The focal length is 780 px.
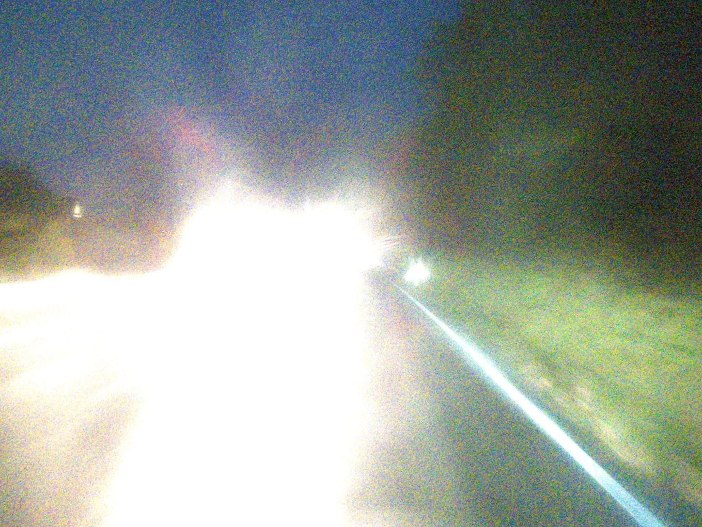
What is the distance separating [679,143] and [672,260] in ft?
10.4

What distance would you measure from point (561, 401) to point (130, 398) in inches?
175

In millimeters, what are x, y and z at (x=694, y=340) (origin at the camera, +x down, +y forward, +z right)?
(915, 9594, 4301)

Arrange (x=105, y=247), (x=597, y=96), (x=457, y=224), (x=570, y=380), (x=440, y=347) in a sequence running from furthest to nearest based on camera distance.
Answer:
(x=457, y=224)
(x=105, y=247)
(x=597, y=96)
(x=440, y=347)
(x=570, y=380)

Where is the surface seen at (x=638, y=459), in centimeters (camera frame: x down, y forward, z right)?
(144, 594, 221)

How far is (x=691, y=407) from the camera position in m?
7.41

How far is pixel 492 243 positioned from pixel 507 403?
22823mm

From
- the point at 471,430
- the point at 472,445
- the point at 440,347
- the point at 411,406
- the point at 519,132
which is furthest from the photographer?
the point at 519,132

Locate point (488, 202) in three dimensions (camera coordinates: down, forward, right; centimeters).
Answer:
(-300, 4007, 708)

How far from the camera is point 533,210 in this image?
26.1 metres

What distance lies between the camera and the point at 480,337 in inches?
542

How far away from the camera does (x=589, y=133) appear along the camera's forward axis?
1914 centimetres

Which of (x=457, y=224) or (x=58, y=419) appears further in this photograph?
(x=457, y=224)

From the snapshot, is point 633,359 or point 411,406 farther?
point 633,359

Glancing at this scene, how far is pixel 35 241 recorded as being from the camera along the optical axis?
1783 cm

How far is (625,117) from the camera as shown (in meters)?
16.7

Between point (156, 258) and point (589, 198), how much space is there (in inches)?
611

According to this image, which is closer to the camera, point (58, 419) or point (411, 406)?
point (58, 419)

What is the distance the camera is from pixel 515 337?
13.3 metres

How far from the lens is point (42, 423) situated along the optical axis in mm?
7047

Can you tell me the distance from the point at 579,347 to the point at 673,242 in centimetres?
305

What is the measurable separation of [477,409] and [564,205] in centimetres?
1602

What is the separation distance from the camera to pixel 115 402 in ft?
26.4
